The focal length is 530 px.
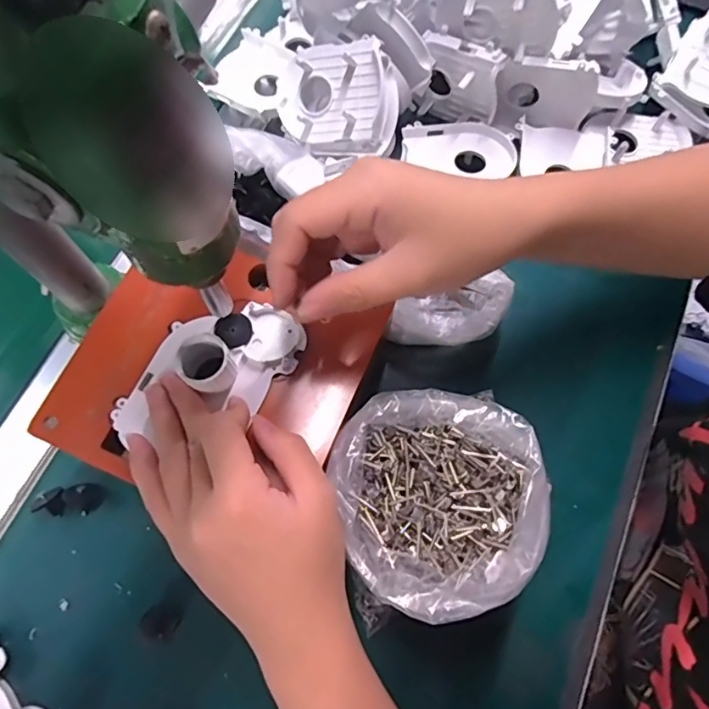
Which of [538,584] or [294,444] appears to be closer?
[294,444]

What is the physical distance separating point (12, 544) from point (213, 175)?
0.925 ft

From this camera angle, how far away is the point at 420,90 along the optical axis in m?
0.392

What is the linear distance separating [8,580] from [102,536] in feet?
0.181

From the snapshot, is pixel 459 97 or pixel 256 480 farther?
pixel 459 97

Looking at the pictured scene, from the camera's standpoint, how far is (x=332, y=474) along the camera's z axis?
0.274 metres

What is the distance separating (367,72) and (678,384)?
434 mm

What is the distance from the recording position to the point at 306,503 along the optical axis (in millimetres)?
244

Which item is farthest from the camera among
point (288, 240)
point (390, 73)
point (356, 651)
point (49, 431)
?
point (390, 73)

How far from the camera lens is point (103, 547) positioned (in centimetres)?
32.8

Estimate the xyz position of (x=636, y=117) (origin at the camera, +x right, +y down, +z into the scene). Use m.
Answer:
(0.227, -0.191, 0.429)

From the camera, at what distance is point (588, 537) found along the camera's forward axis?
0.332 metres

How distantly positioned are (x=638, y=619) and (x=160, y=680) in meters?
0.256

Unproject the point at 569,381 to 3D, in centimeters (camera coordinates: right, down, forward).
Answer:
(15.0, 1.9, 37.2)

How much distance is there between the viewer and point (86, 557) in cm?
32.4

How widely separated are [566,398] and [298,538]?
223 millimetres

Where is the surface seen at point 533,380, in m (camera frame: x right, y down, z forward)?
(0.124, 0.018, 0.370)

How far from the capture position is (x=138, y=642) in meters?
0.308

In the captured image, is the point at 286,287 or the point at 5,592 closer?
the point at 286,287

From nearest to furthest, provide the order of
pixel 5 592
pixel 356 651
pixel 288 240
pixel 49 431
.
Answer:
pixel 288 240 → pixel 356 651 → pixel 49 431 → pixel 5 592

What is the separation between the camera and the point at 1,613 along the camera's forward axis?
12.18 inches

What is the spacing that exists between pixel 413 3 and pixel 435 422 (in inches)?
12.90

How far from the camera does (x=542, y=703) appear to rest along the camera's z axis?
30.6cm
